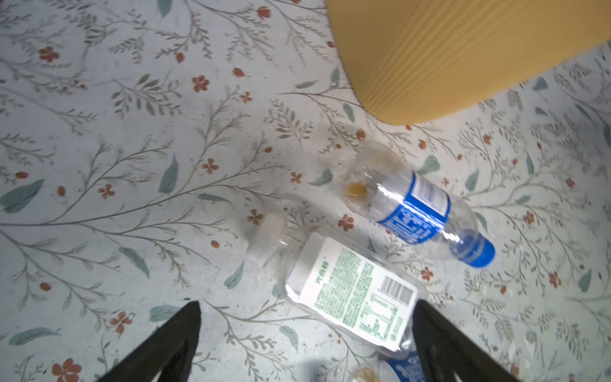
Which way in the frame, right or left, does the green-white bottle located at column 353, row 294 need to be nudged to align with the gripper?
left
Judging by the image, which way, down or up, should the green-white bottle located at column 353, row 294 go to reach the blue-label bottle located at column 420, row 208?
up
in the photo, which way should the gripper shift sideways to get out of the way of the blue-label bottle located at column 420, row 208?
left
